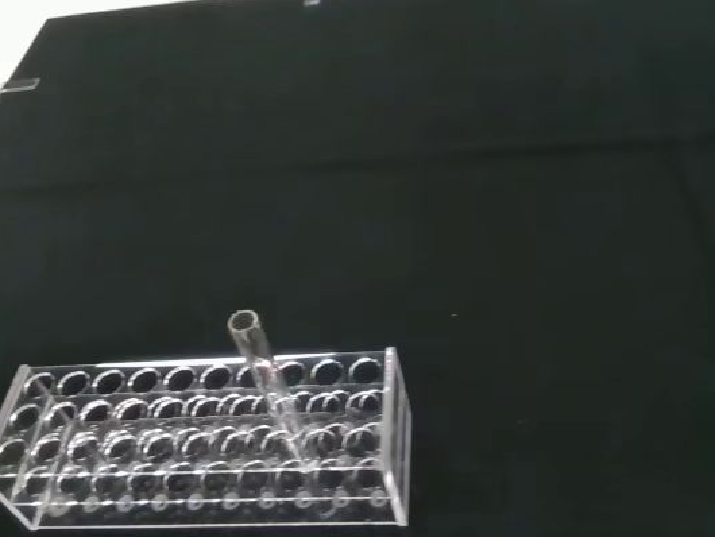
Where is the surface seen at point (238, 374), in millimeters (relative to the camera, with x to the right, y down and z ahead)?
(-76, 68, 527)

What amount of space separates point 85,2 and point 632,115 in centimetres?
71.6

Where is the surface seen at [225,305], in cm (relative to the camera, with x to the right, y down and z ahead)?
(-10.4, 2.9, 65.3)

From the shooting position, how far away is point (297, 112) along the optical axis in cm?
81.7

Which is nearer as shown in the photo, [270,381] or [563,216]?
[270,381]

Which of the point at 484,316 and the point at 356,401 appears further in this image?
the point at 484,316

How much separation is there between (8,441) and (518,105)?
514 millimetres

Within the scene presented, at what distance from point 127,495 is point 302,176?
1.066ft

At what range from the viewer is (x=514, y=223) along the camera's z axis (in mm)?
664

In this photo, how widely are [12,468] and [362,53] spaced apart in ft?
1.808

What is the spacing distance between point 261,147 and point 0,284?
259 mm

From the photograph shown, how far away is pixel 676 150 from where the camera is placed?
69.2 cm

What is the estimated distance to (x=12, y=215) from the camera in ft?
2.543

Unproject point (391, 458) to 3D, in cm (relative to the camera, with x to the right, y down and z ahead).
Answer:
(2.0, 10.9, 47.3)

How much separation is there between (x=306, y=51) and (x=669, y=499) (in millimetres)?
597

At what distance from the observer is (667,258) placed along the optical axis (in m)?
0.613

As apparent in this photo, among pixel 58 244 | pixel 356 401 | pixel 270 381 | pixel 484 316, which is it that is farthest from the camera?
pixel 58 244

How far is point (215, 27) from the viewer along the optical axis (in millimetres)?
959

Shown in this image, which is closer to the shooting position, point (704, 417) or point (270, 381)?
point (270, 381)

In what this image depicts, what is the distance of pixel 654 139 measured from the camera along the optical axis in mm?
706

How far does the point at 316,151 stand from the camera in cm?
77.0

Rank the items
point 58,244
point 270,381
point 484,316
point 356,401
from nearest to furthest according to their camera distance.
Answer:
point 270,381
point 356,401
point 484,316
point 58,244

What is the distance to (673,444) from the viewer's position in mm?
511
